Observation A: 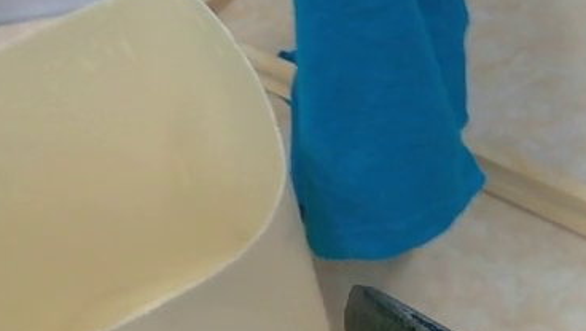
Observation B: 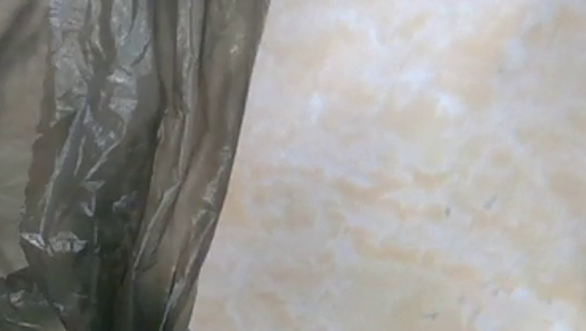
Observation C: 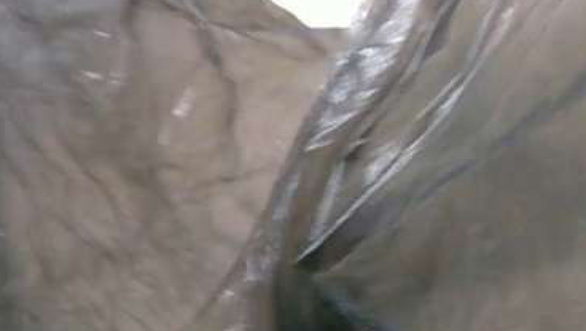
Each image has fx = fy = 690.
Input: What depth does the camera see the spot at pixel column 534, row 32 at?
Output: 145 millimetres
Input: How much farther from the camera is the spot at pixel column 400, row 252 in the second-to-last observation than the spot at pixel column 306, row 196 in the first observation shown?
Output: 151 millimetres
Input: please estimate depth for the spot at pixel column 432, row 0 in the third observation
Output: 133 millimetres
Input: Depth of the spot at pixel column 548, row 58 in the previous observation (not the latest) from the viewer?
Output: 499 millimetres
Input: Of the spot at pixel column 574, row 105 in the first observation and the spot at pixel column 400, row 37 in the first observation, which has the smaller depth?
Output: the spot at pixel column 400, row 37 in the first observation
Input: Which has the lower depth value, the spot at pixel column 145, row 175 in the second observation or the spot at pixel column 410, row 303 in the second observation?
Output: the spot at pixel column 145, row 175 in the second observation
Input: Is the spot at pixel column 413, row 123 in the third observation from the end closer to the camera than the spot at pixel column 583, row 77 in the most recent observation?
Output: no
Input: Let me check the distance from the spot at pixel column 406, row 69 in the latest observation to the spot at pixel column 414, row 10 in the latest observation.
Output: 11 millimetres
